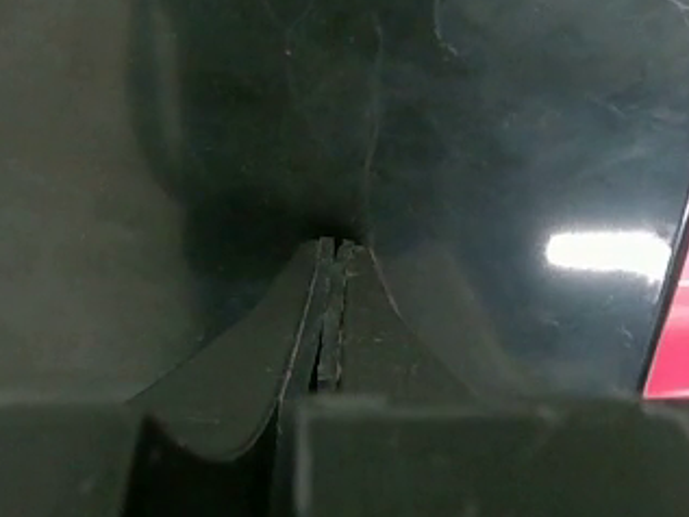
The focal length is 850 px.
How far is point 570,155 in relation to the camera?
0.473 feet

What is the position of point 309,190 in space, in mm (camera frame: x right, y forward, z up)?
(-6, 146, 12)

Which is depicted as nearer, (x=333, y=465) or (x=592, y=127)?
(x=333, y=465)

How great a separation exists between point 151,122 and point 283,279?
37 millimetres

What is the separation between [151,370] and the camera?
163 mm

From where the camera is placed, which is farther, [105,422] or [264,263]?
[264,263]

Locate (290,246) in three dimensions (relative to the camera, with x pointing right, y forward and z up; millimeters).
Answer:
(-9, 151, 2)

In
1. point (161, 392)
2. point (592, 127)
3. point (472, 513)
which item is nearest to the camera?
point (472, 513)

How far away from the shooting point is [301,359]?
0.309 ft

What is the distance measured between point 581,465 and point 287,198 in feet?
0.382

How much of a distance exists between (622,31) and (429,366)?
0.074 m

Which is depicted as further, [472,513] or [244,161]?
[244,161]

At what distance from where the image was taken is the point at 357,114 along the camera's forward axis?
0.140m

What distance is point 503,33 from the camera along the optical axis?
0.134 metres

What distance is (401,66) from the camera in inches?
5.35

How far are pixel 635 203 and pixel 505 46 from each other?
0.038 m

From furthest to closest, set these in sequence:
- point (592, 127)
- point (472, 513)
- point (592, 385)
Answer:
point (592, 385), point (592, 127), point (472, 513)

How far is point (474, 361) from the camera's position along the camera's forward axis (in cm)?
16.3

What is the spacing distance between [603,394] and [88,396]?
0.098 metres

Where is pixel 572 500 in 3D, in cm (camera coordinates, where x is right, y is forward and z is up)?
(0.8, 3.2, -0.9)

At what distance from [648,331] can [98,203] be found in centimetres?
10.3

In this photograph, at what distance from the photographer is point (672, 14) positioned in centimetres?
13.3

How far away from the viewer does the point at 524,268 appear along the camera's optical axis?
154mm
